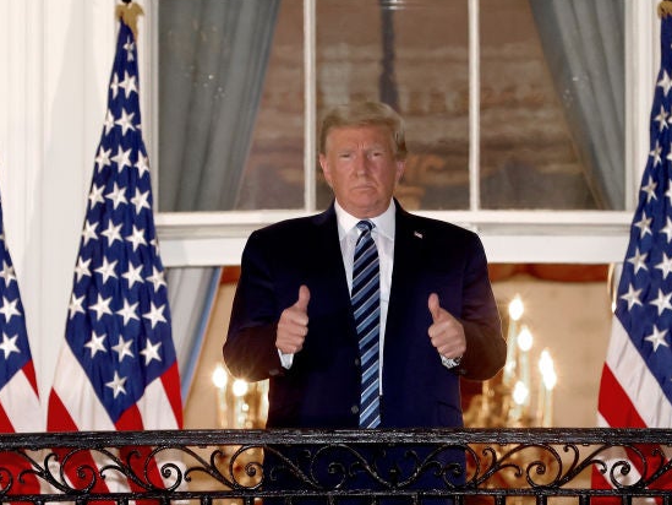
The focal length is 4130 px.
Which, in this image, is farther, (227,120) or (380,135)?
(227,120)

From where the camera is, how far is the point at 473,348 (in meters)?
11.4

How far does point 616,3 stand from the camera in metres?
16.2

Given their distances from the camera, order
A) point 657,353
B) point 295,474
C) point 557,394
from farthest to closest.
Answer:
point 557,394, point 657,353, point 295,474

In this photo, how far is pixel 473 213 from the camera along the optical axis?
1574 centimetres

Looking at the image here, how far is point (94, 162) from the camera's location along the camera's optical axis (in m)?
15.2

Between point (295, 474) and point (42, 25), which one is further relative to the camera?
point (42, 25)

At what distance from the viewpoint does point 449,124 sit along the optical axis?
1621 cm

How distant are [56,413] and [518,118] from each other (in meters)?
2.64

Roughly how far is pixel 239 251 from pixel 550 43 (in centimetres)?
154

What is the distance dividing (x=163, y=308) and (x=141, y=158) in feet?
2.01

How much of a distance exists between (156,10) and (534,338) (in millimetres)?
9996

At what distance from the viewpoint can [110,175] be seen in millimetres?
14908

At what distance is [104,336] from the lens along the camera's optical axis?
14.5 meters

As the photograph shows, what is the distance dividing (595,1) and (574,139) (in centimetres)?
58

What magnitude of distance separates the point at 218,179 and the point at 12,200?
2.81ft

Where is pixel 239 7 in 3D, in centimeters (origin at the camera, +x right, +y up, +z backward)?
(-38, 96, -1628)

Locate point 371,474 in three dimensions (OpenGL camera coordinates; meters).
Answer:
(0.09, -0.57, -10.60)

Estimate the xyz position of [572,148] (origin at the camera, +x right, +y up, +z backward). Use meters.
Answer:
(0.92, 0.40, -16.10)

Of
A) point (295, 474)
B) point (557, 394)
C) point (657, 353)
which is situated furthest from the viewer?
point (557, 394)

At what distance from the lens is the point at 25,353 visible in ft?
47.7

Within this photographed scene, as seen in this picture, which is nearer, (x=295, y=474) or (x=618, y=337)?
(x=295, y=474)

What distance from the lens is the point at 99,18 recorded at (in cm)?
1584
